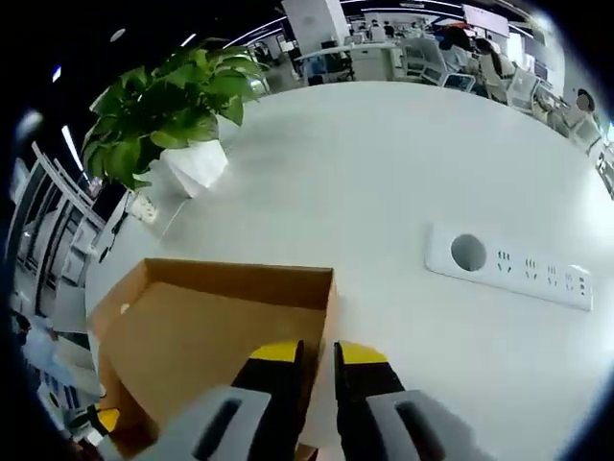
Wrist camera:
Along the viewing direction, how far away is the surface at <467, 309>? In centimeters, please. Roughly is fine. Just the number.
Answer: 14
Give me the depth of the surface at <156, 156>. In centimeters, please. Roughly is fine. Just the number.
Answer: 23
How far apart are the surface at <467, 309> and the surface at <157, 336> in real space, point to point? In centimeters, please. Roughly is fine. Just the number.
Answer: 32
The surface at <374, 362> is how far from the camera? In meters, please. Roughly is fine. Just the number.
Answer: 0.08
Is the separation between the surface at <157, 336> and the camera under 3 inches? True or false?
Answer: false
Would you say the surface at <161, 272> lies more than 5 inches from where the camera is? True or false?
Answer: true
